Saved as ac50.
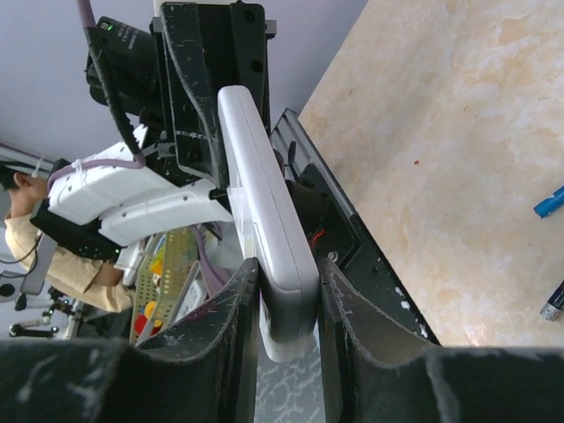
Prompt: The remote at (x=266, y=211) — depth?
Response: 13.7 centimeters

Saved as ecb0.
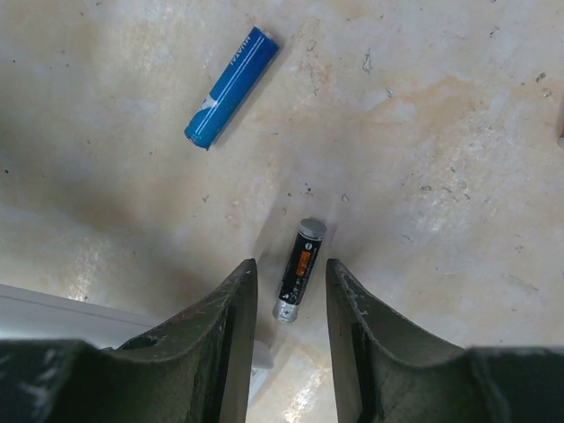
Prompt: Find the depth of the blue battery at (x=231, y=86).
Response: 12.5 centimeters

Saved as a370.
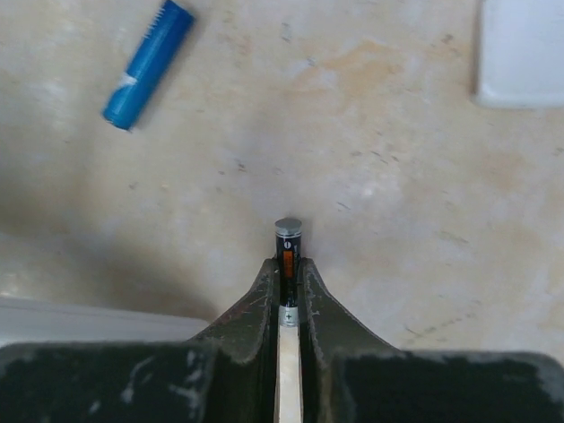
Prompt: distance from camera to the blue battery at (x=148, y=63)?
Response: 12.1 centimeters

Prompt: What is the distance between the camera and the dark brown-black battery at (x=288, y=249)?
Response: 14.1 centimeters

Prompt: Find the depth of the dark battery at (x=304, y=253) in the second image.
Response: 13.9 centimeters

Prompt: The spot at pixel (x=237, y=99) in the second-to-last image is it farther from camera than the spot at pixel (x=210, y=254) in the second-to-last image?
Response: no

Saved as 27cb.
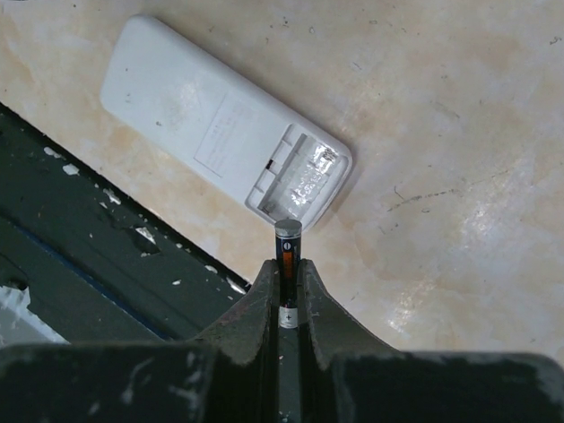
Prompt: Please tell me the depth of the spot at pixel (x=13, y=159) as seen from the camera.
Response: 25.7 centimeters

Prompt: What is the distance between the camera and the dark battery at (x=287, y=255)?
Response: 13.8 centimeters

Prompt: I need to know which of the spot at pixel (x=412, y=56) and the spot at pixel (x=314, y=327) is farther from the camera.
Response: the spot at pixel (x=412, y=56)

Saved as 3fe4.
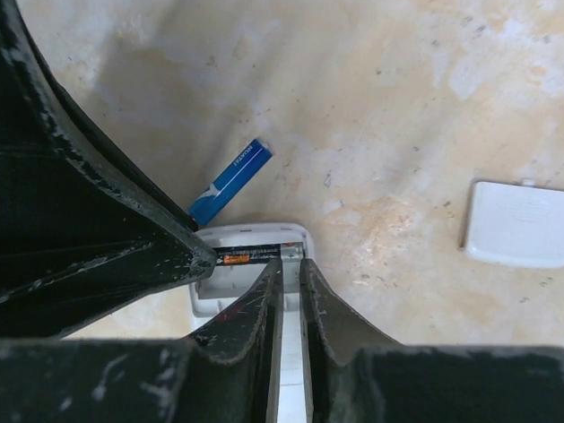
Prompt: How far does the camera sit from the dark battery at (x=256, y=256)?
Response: 15.9 centimeters

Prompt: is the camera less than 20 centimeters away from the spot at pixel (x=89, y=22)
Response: yes

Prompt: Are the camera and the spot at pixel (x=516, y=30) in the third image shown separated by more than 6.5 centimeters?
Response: yes

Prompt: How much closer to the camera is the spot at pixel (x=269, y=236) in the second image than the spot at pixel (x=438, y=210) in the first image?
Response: 21.4 centimeters

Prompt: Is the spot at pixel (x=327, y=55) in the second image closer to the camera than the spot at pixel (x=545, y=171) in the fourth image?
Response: yes

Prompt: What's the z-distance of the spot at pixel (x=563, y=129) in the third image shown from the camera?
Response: 13.6 centimeters

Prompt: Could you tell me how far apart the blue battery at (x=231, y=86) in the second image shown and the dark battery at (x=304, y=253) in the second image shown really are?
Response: 6.2 centimeters

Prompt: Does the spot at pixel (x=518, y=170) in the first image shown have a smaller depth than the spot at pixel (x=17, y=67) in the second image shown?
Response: no

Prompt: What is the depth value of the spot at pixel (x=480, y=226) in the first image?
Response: 31.9 centimeters

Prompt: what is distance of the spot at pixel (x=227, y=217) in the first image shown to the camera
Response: 47.9 centimeters

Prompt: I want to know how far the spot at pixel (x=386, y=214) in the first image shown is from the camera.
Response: 42.6 centimeters

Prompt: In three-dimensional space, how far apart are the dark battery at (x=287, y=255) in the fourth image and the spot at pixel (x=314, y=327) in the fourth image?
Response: 5.6 centimeters

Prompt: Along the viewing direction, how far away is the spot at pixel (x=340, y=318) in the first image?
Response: 8.9 centimeters

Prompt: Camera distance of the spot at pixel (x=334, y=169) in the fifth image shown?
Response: 16.7 centimeters

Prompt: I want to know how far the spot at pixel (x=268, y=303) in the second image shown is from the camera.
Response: 16.0 centimeters

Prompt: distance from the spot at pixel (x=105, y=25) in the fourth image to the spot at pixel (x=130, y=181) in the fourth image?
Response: 8.6 centimeters

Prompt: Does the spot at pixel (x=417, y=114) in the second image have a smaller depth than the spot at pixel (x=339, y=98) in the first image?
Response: yes

